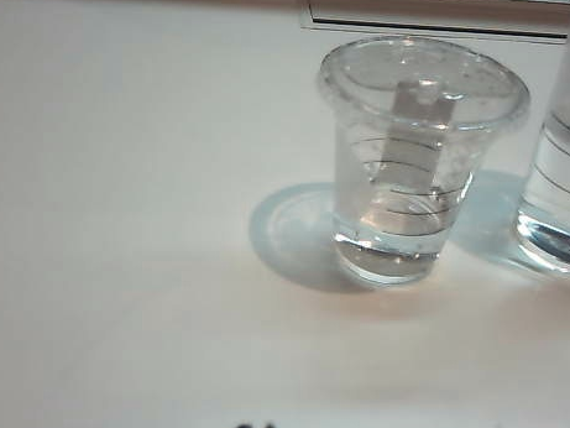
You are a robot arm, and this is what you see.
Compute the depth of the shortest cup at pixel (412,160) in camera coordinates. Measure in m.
It's 0.243 m away.
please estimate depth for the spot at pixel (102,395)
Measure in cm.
It's 23.6 cm away.
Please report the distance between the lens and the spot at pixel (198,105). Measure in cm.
The camera is 44.5 cm from the spot at pixel (198,105).
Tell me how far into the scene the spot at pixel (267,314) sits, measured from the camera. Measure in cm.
Approximately 27.6 cm.
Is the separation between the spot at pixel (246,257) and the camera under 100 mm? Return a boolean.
False
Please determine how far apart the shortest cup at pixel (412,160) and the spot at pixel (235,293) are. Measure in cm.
It's about 11.2 cm.
